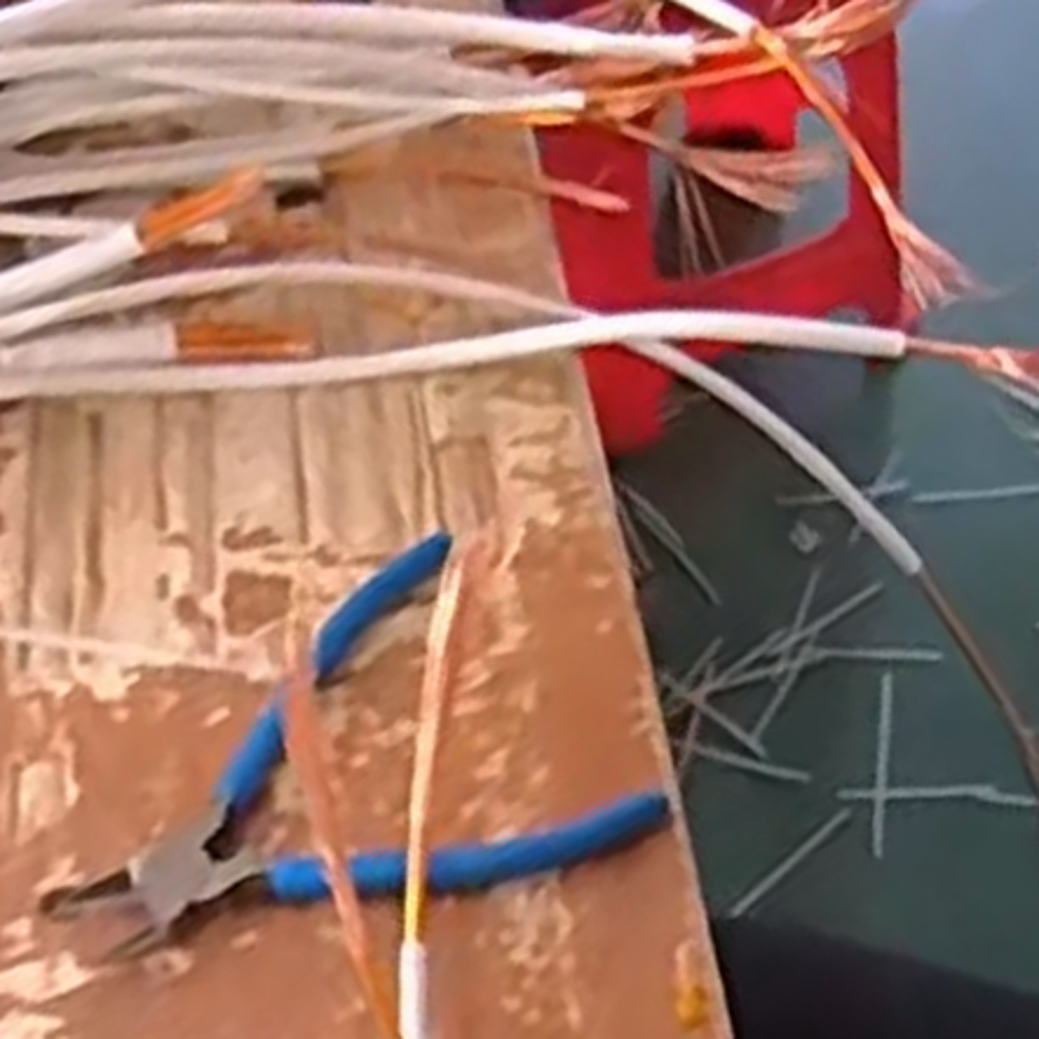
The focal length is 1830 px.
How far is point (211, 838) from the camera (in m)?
0.498
